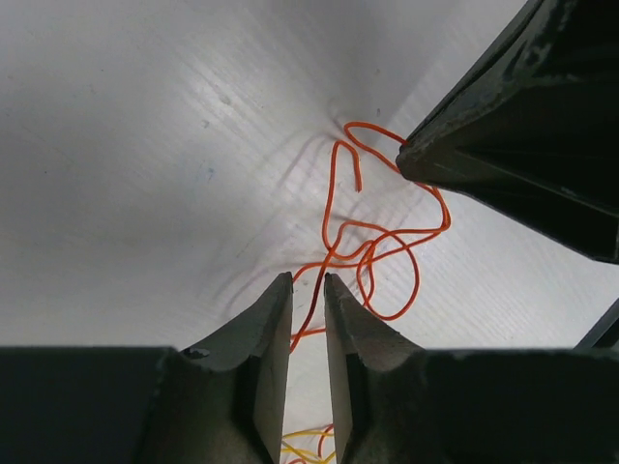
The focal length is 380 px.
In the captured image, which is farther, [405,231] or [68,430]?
[405,231]

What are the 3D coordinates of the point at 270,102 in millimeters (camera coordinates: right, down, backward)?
(-14, -53, -145)

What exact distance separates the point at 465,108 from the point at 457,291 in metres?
0.139

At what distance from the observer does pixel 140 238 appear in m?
0.147

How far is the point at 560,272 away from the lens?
0.245 m

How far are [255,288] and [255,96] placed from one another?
81 mm

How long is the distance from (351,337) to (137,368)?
0.057 m

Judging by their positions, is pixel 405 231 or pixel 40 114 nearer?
pixel 40 114

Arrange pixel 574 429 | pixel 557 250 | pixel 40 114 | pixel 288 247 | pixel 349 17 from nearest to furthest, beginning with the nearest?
1. pixel 574 429
2. pixel 40 114
3. pixel 349 17
4. pixel 288 247
5. pixel 557 250

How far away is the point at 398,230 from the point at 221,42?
0.370ft

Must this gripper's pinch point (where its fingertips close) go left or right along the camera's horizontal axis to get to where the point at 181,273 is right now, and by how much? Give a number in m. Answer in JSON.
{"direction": "left", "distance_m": 0.050}

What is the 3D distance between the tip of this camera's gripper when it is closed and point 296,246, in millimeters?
25

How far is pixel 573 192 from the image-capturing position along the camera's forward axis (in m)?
0.094

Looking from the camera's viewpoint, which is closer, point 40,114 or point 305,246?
point 40,114

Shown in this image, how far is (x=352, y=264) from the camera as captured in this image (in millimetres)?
183

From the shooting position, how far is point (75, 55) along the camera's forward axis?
4.76 inches

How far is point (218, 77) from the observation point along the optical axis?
0.447 feet

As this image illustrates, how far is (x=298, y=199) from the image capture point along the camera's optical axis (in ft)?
0.531

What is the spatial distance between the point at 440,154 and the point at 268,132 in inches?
2.60

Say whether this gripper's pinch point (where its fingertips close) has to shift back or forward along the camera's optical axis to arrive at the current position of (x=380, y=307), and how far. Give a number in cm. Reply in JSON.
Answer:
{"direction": "forward", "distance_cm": 5.0}

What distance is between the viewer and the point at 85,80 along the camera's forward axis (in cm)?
12.4

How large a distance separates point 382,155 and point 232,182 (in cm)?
6.7

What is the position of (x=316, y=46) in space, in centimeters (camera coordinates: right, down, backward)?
(0.4, -7.4, -14.4)

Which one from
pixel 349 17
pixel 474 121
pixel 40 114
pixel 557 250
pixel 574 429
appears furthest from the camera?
pixel 557 250

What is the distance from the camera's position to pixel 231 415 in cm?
5.1

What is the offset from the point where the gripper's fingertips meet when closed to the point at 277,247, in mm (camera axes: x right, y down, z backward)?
(-11, -14, -17)

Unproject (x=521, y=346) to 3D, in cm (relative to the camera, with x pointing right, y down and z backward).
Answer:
(15.1, 7.4, -26.1)
